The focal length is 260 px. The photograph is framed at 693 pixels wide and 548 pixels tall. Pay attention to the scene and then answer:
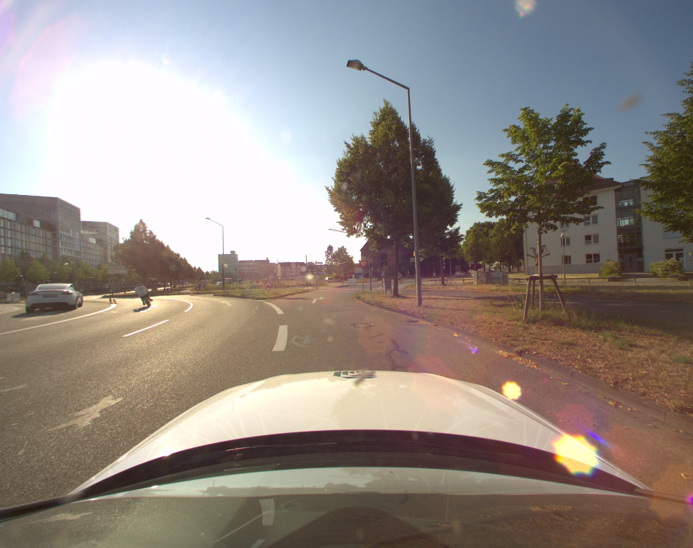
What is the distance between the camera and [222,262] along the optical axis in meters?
28.8

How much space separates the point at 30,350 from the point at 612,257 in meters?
52.1

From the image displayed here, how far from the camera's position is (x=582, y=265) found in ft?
123

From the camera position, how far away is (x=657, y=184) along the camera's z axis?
370 inches

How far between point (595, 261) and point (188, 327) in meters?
55.0

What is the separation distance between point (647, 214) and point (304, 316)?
1495cm

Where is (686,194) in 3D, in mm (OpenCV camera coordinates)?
(11512, -2647, 8912)

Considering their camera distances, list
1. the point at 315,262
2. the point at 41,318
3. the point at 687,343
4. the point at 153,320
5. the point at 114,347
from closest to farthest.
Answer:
the point at 687,343 < the point at 114,347 < the point at 153,320 < the point at 41,318 < the point at 315,262

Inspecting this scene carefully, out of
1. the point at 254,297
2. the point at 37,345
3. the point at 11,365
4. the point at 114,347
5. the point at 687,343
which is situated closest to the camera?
the point at 687,343

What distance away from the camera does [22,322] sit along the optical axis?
1129 centimetres

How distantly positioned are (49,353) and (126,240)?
59.0m

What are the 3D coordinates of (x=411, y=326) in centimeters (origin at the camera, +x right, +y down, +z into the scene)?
(176, 156, 758)

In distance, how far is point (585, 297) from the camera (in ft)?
36.7

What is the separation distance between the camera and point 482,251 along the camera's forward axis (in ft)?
186

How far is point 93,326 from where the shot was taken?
9397 mm

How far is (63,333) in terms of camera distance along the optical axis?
26.4 feet

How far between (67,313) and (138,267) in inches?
1820

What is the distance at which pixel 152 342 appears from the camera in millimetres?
6498

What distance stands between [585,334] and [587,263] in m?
42.8

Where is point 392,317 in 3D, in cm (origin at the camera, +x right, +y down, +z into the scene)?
(148, 159, 928)

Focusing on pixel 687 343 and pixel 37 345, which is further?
pixel 37 345

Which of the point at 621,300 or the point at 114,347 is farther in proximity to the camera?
the point at 621,300

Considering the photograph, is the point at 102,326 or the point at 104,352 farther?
the point at 102,326
